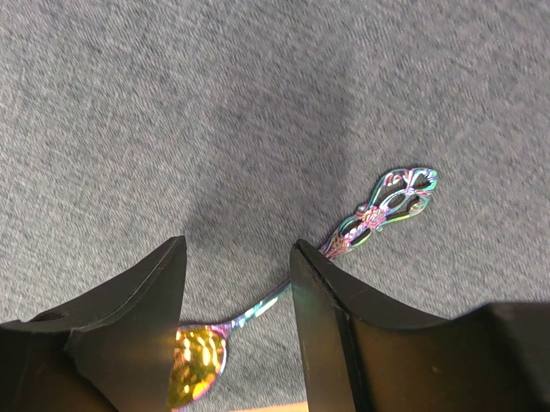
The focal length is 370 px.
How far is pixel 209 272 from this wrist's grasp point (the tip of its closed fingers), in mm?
20

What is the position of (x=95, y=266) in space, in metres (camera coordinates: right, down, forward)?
(-0.081, 0.027, 0.159)

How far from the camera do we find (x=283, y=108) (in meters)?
0.13

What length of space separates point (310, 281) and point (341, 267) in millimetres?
55

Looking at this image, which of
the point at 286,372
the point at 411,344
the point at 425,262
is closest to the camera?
the point at 411,344

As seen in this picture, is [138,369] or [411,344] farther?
[138,369]

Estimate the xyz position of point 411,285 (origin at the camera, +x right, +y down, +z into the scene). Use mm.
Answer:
(56, 33, 159)

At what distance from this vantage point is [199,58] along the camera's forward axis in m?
0.13

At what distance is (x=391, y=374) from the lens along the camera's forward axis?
5.7 centimetres

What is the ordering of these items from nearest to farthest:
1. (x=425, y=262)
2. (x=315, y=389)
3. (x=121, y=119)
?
(x=315, y=389)
(x=121, y=119)
(x=425, y=262)

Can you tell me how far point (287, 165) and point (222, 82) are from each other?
39 mm

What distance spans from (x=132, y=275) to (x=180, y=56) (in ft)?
0.25

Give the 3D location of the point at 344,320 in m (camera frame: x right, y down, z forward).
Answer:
(0.013, 0.022, 0.073)

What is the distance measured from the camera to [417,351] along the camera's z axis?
0.05 metres

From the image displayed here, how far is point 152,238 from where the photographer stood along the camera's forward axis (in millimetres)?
153

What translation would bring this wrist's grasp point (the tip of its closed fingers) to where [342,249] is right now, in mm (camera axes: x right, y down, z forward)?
(43, 1, 5)

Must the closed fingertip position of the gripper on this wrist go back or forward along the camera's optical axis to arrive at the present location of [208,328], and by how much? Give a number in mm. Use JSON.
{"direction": "forward", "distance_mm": 19}

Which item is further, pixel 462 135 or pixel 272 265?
pixel 272 265

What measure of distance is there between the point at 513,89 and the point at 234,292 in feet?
0.42

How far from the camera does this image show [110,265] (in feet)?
0.52

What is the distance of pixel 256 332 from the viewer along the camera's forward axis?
170mm

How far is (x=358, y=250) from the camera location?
15.4 cm

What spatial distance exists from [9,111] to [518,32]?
0.18 m

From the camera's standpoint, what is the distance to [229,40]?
0.12m

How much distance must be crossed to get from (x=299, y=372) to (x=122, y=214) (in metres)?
0.11

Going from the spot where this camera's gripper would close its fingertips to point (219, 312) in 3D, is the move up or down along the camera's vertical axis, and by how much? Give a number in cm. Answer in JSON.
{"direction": "down", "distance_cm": 3.2}

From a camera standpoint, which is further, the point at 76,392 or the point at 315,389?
the point at 315,389
